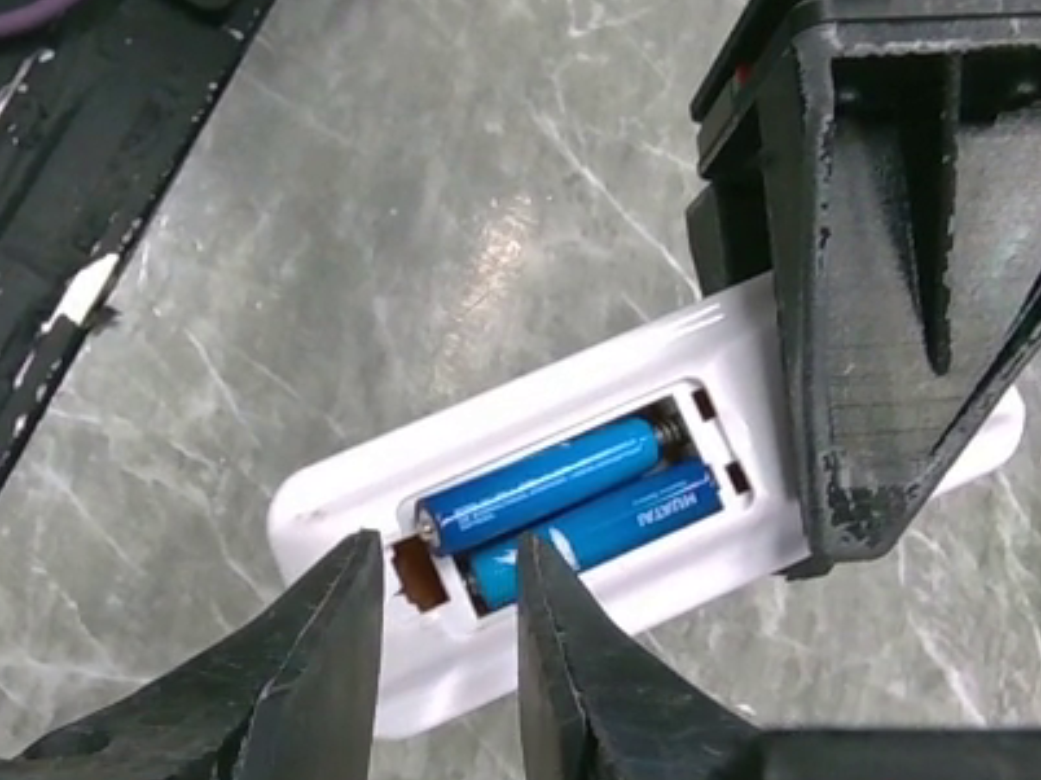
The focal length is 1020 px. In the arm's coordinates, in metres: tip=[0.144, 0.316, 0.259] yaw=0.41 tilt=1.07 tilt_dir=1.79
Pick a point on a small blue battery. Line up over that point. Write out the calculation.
Small blue battery: at (488, 509)
Where the gripper would land: (412, 570)
Offset right in the picture ≈ 0.011 m
Offset up in the picture ≈ 0.010 m
Picture right, in the arm's axes = (cos(yaw), sin(yaw)) = (cos(0.41), sin(0.41)) = (0.917, 0.399)
Picture up, in the arm's axes = (-sin(yaw), cos(yaw)) = (-0.399, 0.917)
Move = offset right · picture right + offset up · picture up = 0.011 · (0.917, 0.399) + 0.010 · (-0.399, 0.917) = (0.006, 0.014) m
New position = tip + move = (0.144, 0.316) + (0.006, 0.014) = (0.150, 0.330) m
Length of the move = √(0.006² + 0.014²) = 0.015 m
Lined up before moving (within 0.02 m)? 0.015 < 0.02, so yes
